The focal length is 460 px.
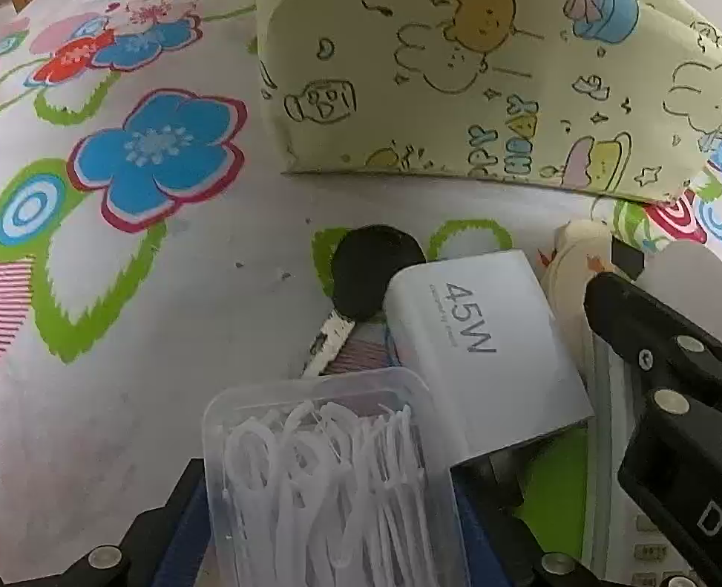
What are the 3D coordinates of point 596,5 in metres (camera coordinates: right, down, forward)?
(0.073, -0.091, 0.106)

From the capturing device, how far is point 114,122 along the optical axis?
0.634ft

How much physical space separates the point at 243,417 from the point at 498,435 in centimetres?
6.7

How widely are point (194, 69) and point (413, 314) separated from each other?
194 mm

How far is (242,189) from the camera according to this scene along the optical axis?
173 mm

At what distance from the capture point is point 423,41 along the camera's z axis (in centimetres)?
12.3

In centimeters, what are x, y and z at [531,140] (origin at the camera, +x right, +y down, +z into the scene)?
(6.6, -6.0, 16.1)

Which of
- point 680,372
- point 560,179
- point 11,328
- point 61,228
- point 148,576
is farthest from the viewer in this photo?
point 560,179

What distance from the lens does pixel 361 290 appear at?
0.15 metres

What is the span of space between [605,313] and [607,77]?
8.4 cm

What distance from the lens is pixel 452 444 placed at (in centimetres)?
10.6

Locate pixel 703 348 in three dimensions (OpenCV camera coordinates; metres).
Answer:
(0.076, 0.009, 0.080)

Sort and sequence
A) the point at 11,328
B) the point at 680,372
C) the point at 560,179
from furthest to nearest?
the point at 560,179 → the point at 11,328 → the point at 680,372

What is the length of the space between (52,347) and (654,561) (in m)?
0.20

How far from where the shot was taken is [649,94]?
5.31 inches

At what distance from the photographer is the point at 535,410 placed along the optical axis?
0.11 m

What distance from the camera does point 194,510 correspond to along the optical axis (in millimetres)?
85

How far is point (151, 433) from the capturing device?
12.2 cm

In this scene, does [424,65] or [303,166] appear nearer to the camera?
[424,65]

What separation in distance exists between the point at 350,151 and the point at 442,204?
0.136 feet

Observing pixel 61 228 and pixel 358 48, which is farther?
pixel 61 228

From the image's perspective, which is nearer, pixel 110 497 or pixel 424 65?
pixel 110 497

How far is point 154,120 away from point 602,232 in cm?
20.8
